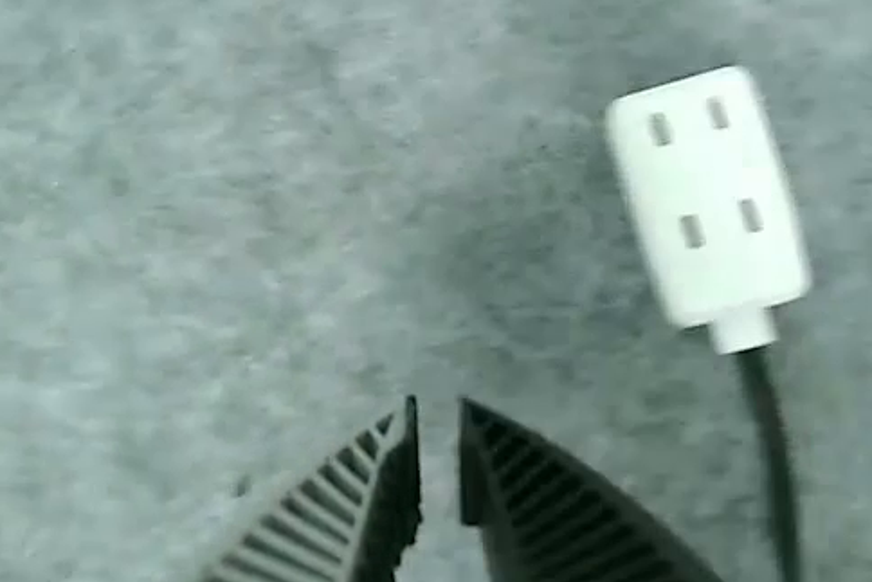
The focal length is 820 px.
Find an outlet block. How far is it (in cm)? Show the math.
Location: (710, 195)
Edge pixels: (675, 82), (740, 307)
Size in pixels = √((740 − 675)² + (307 − 82)²) = 234 px
Physical size ≈ 4.3 cm
Depth = focal length × physical size / size in pixels = 820 × 4.3 / 234 = 15.1 cm
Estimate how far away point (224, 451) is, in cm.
15.8
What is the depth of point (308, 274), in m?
0.16
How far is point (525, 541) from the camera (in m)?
0.09
